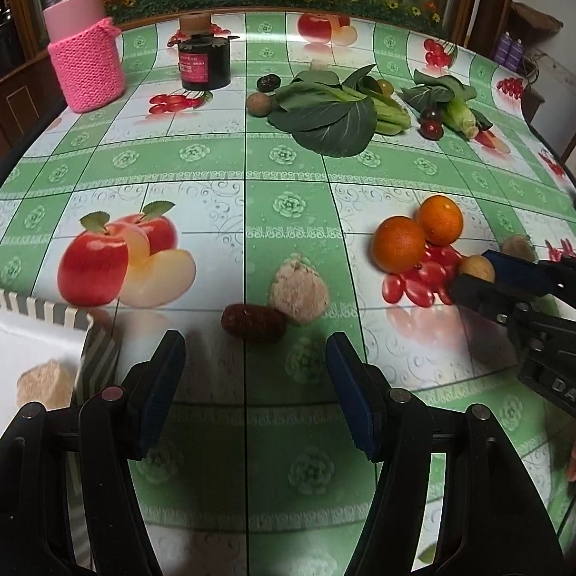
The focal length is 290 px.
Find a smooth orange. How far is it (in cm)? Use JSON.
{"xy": [399, 237], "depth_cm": 13.6}
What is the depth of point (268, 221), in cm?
17.5
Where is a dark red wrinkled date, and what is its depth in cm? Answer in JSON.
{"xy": [253, 323], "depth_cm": 12.6}
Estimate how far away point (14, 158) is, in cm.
21.8
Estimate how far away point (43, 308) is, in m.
0.107
